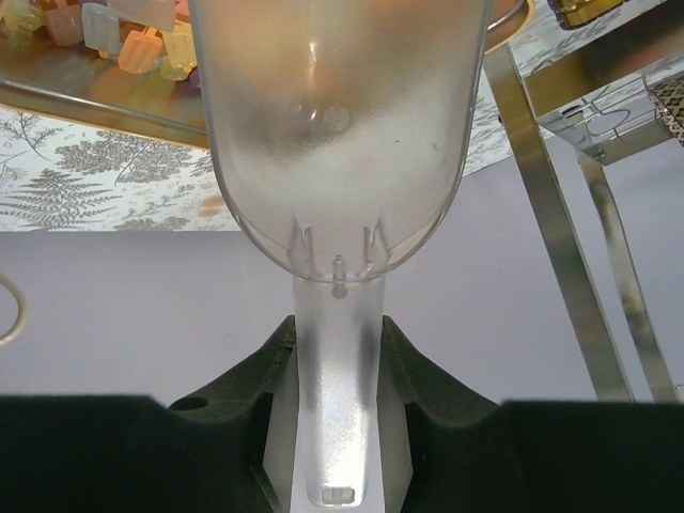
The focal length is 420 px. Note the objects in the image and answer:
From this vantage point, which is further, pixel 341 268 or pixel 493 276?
pixel 493 276

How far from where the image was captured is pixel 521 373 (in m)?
0.674

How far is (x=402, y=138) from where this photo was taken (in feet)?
0.293

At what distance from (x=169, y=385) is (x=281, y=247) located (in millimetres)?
539

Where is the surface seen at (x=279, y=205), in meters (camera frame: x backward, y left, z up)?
(-0.094, 0.014, 0.012)

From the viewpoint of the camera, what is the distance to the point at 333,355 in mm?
114

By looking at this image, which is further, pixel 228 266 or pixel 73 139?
pixel 228 266

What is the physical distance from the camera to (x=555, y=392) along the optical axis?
64.3 cm

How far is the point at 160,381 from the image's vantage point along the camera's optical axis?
0.554 metres

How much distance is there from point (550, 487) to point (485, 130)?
0.523m

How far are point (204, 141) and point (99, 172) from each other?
167mm

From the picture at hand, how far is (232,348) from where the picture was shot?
2.120ft

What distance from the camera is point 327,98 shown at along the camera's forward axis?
83 millimetres

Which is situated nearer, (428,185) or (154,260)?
(428,185)

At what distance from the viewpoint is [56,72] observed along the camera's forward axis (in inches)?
7.63

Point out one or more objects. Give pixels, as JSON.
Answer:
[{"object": "clear scoop", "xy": [340, 160]}]

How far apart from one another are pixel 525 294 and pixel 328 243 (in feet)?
2.129

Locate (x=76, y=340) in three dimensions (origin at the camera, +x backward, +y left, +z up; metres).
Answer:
(-0.494, 0.316, -0.094)
